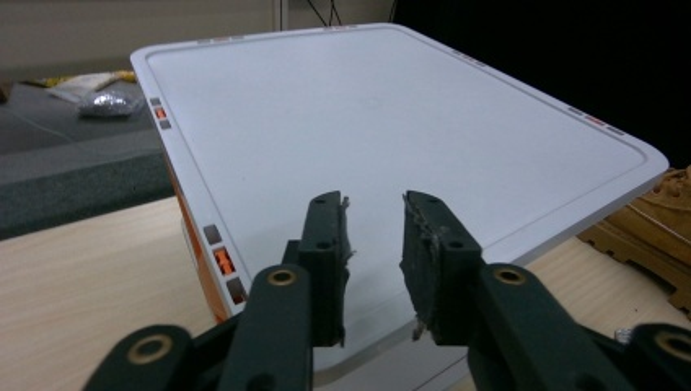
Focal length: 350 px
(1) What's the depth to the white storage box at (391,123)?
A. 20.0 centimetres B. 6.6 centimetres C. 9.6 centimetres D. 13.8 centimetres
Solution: A
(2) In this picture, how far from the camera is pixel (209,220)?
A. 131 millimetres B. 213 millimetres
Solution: A
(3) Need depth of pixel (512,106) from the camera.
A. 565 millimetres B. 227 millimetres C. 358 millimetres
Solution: B
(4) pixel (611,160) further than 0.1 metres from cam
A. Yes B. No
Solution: A
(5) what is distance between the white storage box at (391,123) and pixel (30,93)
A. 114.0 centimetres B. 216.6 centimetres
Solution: B
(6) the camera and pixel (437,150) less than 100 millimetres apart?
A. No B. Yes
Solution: A
